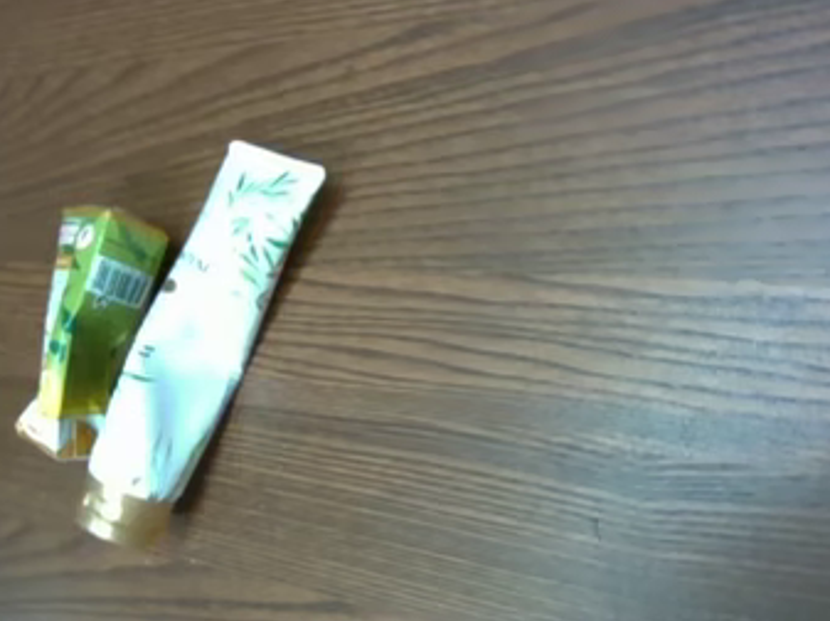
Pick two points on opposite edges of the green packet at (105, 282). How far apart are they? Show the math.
Real size ≈ 10.7 cm
Edge pixels: (83, 415), (117, 211)
Size in pixels = √((117 − 83)² + (415 − 211)²) = 207 px
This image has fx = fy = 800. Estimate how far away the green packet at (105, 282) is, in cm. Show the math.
Distance = focal length × real size / size in pixels = 800 × 10.7 / 207 = 41.4 cm
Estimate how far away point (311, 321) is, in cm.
40.9
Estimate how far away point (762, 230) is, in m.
0.314
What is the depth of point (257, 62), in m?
0.429
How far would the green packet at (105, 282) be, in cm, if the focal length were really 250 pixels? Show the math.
Distance = focal length × real size / size in pixels = 250 × 10.7 / 207 = 12.9 cm
